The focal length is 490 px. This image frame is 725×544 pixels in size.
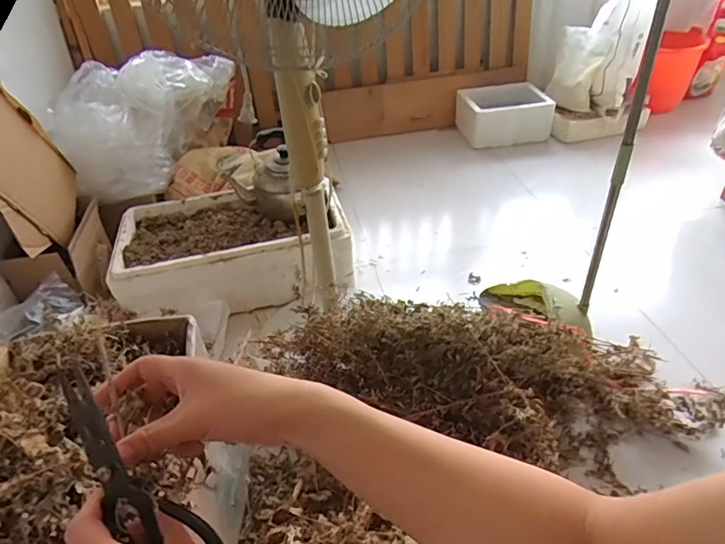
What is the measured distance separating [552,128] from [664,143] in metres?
0.42

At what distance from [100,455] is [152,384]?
0.07 meters

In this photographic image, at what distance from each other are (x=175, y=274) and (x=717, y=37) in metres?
2.35

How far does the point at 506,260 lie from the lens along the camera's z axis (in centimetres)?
149.2

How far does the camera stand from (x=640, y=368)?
105.6cm

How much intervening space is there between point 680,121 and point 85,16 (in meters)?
2.50

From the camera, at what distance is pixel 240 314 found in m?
1.26

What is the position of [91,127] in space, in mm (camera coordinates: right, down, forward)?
(-769, -410, 1398)

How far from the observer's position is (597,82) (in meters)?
1.98

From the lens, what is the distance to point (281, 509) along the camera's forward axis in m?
0.83

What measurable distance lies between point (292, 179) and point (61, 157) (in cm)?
89.2

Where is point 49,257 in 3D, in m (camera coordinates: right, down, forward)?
(-0.743, -0.034, 1.170)

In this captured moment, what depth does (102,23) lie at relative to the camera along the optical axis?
1788 mm

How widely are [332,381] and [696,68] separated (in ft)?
7.01

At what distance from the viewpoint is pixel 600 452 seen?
3.078 feet

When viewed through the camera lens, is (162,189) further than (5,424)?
Yes

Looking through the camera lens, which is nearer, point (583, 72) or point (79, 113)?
point (79, 113)

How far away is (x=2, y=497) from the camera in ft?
1.41

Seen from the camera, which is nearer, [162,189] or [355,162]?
[162,189]

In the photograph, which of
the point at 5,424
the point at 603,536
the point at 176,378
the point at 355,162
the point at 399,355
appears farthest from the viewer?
the point at 355,162

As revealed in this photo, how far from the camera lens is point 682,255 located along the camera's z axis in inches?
61.38

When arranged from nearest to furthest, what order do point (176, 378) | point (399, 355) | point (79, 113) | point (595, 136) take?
point (176, 378) < point (399, 355) < point (79, 113) < point (595, 136)

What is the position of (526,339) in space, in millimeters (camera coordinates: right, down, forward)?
(317, 130, 955)
